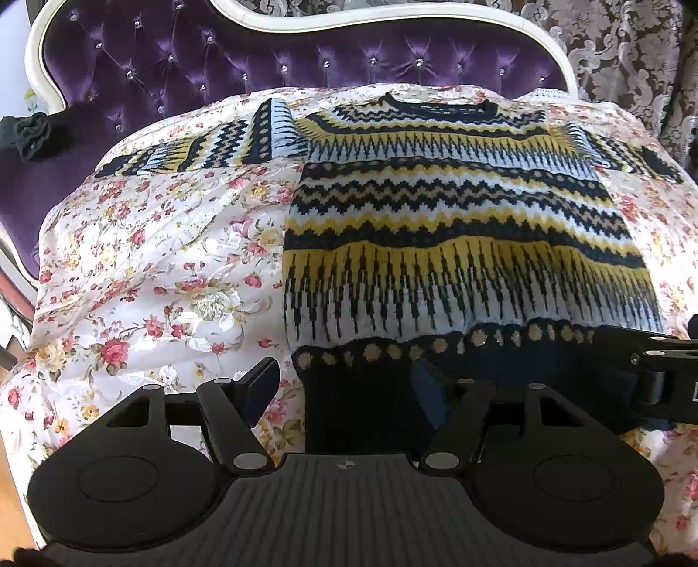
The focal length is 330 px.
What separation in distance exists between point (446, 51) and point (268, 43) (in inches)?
14.56

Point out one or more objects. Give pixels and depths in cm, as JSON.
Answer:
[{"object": "patterned knitted sweater", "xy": [457, 244], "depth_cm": 24.7}]

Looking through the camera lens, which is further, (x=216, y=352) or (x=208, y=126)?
(x=208, y=126)

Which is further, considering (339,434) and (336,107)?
(336,107)

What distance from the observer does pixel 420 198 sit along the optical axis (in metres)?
0.282

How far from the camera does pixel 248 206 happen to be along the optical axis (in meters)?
0.302

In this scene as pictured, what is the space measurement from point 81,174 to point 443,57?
0.755 meters

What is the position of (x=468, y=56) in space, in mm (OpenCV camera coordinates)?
(251, -476, 498)

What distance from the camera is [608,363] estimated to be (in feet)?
0.564

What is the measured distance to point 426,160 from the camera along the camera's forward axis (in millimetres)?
319

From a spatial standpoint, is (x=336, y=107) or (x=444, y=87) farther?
(x=444, y=87)

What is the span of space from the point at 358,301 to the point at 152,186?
0.346 m

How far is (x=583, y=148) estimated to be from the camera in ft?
1.164

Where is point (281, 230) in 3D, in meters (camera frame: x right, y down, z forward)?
(-0.055, -0.053, 0.277)

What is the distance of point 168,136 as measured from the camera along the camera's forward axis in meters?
0.476

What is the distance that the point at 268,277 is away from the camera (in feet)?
0.831

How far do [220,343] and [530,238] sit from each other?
10.16 inches

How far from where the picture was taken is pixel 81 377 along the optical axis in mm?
144
